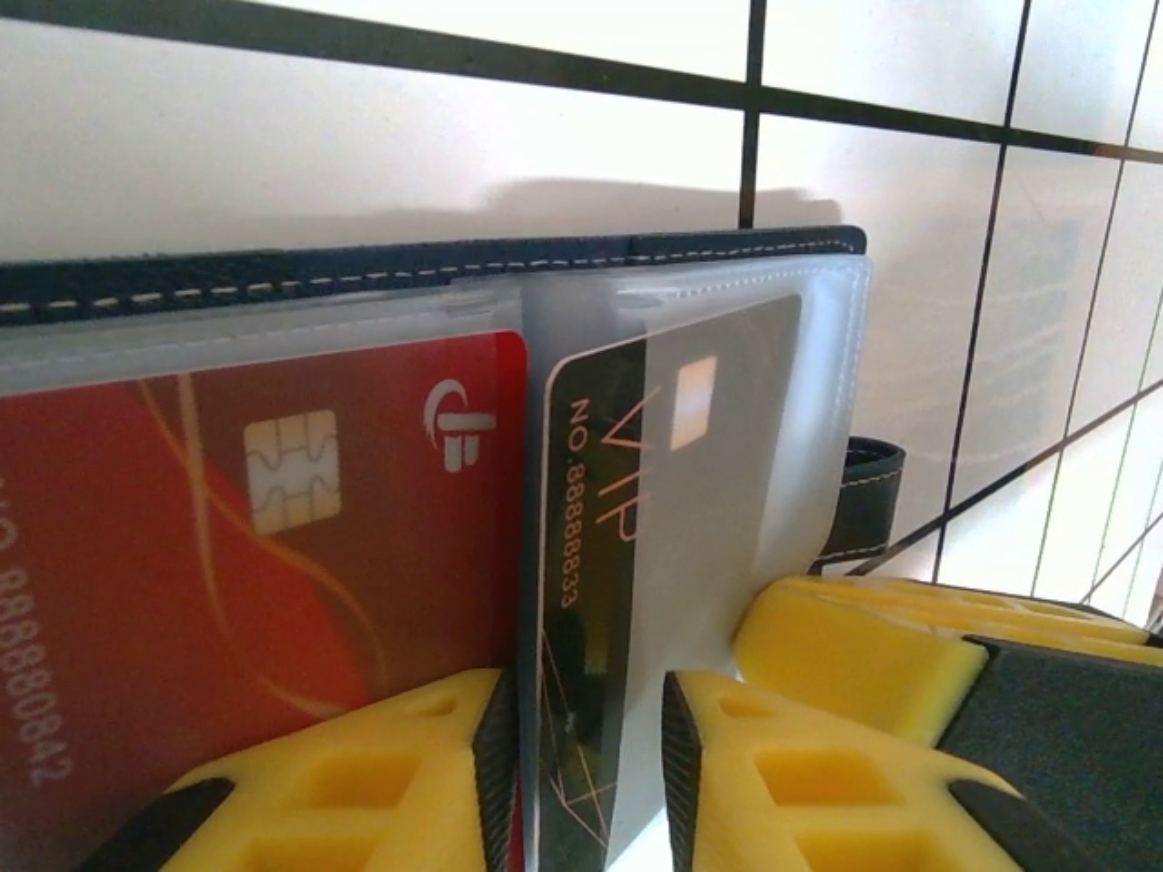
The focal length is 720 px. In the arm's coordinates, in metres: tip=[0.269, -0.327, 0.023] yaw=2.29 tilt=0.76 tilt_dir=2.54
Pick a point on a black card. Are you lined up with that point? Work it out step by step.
Black card: pixel (627, 527)
Going straight down, the gripper lands at: (588, 701)
Error right in the image: about 0.003 m
Error up in the image: about 0.025 m
Image right, in the arm's axes = (cos(yaw), sin(yaw)) = (cos(2.29), sin(2.29)) = (-0.659, 0.752)
Image up, in the arm's axes = (-sin(yaw), cos(yaw)) = (-0.752, -0.659)
Move = error right * image right + error up * image up = 0.003 * (-0.659, 0.752) + 0.025 * (-0.752, -0.659) = (-0.021, -0.014) m
Target = tip + move = (0.269, -0.327) + (-0.021, -0.014) = (0.248, -0.341) m
Length of the move = sqrt((-0.021)^2 + (-0.014)^2) = 0.025 m
Lined up (within 0.02 m)? 0.025 >= 0.02, so no
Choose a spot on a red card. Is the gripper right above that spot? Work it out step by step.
Red card: pixel (237, 545)
Going straight down, the gripper lands at: (588, 701)
Error right in the image: about -0.038 m
Error up in the image: about 0.034 m
Image right, in the arm's axes = (cos(yaw), sin(yaw)) = (cos(2.29), sin(2.29)) = (-0.659, 0.752)
Image up, in the arm's axes = (-sin(yaw), cos(yaw)) = (-0.752, -0.659)
Move = error right * image right + error up * image up = -0.038 * (-0.659, 0.752) + 0.034 * (-0.752, -0.659) = (-0.001, -0.051) m
Target = tip + move = (0.269, -0.327) + (-0.001, -0.051) = (0.268, -0.378) m
Length of the move = sqrt((-0.001)^2 + (-0.051)^2) = 0.051 m
Lined up (within 0.02 m)? 0.051 >= 0.02, so no
